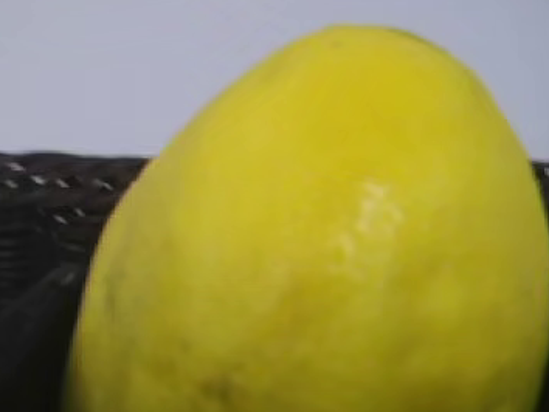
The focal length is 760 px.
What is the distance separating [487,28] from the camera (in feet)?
1.381

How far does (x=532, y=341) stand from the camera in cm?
9.2

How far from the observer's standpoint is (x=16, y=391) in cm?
10.7

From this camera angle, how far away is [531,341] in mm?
91

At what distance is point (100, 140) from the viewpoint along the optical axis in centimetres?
31.9

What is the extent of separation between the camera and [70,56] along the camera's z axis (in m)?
0.333

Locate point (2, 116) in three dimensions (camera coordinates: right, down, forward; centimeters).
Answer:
(-11.1, -3.6, 31.0)

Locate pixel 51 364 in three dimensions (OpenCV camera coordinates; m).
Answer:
(-0.032, 0.023, 0.115)

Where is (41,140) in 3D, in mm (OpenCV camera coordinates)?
(-95, -27, 311)

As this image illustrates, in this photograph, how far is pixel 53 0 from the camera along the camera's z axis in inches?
13.49

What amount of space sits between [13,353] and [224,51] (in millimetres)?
272

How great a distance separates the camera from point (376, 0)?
405mm

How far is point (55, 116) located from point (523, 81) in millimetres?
248

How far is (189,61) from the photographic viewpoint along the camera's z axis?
350 millimetres

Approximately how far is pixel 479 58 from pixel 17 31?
238 millimetres
